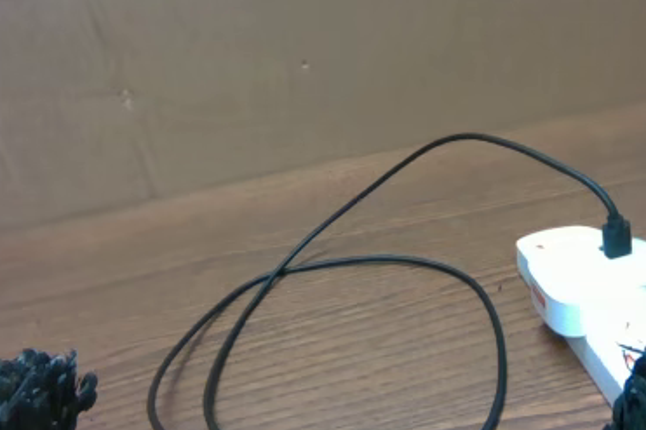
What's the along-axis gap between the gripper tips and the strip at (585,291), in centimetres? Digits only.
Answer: 17.3
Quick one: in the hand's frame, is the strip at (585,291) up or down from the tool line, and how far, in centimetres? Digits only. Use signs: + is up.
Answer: -10.8
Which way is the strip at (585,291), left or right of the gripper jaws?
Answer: right
